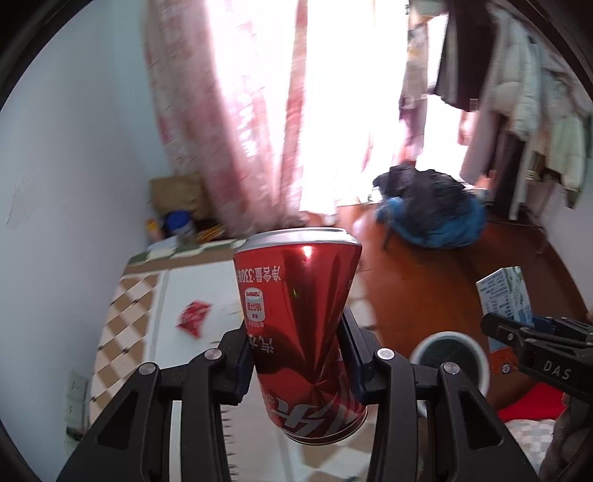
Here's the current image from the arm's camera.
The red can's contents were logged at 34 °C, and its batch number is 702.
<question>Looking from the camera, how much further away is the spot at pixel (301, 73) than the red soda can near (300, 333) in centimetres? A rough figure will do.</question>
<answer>55 cm</answer>
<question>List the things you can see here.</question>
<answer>A red can, black grippers, a table, a small carton, a white bin-like container, curtains, hanging clothes, a dark and blue pile of fabric, and a small red wrapper.</answer>
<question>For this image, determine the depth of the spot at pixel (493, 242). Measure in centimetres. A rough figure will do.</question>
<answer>103 cm</answer>
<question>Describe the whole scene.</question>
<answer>A black gripper holds a crumpled red can above a table with a brown and white checked pattern. Behind it is a room with a reddish-brown floor, pink and white curtains over a bright window, and clothes hanging on the right. A second black gripper at the right edge holds a small, light-coloured carton.</answer>
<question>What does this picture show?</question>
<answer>A black gripper is holding a dented red can over a table in a room with a bright, curtained window.</answer>
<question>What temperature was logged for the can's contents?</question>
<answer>34 °C</answer>
